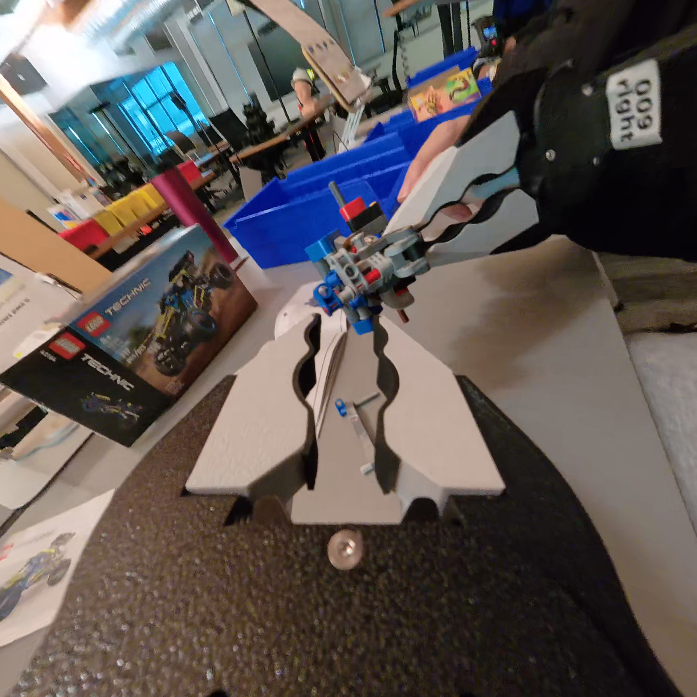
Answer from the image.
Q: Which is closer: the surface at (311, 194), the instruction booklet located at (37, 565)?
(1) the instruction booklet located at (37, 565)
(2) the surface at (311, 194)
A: 1
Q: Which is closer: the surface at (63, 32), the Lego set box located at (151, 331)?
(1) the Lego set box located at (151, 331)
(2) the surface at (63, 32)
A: 1
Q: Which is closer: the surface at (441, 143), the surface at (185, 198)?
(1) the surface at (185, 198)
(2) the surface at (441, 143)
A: 2
